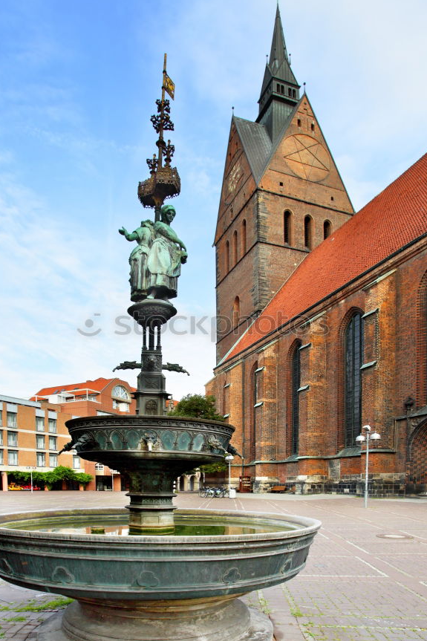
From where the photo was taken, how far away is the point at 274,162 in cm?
4037

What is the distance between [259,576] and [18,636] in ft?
7.23

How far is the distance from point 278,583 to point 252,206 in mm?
37970

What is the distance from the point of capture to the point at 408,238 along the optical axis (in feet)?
72.4

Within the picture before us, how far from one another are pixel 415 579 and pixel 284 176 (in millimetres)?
37227

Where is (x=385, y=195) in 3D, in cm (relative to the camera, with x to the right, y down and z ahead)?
(959, -698, 2855)

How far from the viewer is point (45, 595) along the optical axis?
221 inches

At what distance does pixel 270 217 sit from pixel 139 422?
36.6 metres

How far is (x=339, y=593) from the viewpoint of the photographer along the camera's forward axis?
18.6ft

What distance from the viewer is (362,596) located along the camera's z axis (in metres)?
5.55

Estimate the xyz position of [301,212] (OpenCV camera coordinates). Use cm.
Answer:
(701, -868, 4068)

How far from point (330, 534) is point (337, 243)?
2423 cm

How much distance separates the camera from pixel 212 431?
166 inches

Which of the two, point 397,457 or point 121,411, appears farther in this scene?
point 121,411

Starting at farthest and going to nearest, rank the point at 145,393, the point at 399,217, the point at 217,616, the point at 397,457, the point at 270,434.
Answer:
the point at 270,434 > the point at 399,217 > the point at 397,457 > the point at 145,393 > the point at 217,616

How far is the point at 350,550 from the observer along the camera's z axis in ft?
27.7

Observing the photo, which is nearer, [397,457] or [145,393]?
[145,393]

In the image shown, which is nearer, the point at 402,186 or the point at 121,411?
the point at 402,186

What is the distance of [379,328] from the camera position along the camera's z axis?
21638mm

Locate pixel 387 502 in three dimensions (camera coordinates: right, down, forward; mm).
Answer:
(6291, 6589, 18340)

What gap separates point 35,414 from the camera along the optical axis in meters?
52.7

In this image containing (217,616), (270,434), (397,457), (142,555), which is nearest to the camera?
(142,555)

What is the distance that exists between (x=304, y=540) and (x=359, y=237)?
1041 inches
